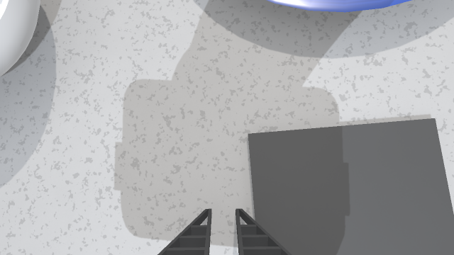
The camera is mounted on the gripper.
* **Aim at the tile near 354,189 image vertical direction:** up
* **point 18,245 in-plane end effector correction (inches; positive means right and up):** -5, -1
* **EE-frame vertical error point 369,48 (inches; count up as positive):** 3
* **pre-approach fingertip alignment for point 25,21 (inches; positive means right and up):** -4, 4
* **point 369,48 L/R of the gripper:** right
